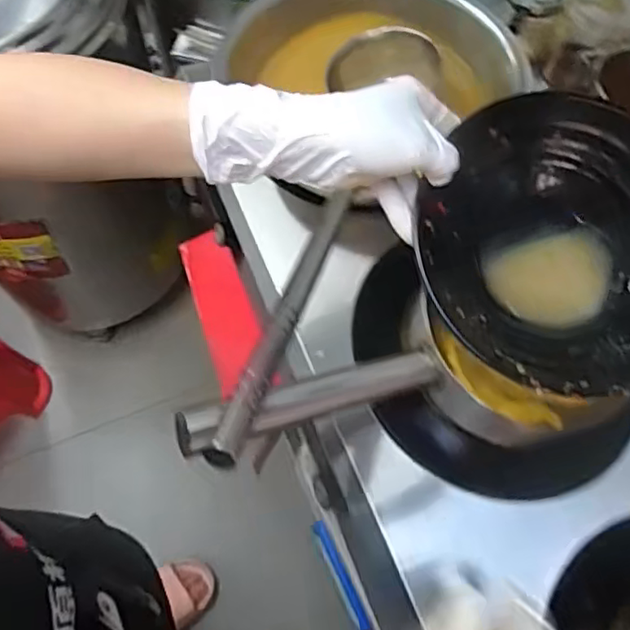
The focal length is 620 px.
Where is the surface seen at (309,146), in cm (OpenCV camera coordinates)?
(-0.3, -9.7, 34.2)

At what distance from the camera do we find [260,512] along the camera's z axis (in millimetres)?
1420

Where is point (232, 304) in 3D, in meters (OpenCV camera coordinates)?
(-0.137, -0.028, 1.043)

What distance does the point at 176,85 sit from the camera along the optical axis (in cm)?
34.3

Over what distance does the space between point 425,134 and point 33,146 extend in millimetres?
227

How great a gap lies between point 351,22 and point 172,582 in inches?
41.25

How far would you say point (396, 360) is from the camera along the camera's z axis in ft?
1.89

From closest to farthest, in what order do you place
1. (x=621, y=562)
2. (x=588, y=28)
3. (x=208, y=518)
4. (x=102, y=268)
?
(x=621, y=562) < (x=588, y=28) < (x=102, y=268) < (x=208, y=518)

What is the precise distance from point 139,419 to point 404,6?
3.371 feet

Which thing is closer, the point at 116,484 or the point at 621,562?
the point at 621,562

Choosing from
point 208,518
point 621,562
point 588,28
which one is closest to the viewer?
point 621,562

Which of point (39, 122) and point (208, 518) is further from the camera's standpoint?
point (208, 518)

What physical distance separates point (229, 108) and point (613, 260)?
287 millimetres

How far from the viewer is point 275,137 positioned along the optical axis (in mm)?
339

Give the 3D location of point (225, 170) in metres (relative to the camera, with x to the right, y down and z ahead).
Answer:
(-0.055, -0.089, 0.366)

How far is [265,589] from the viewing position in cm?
137.0

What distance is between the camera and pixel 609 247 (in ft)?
1.43

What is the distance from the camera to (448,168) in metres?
0.38

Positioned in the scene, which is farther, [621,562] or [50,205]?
[50,205]

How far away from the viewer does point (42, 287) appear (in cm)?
118.1

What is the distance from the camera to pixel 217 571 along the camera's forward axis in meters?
1.38

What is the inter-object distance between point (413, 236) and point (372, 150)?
2.95 inches

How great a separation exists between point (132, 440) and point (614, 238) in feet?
3.91
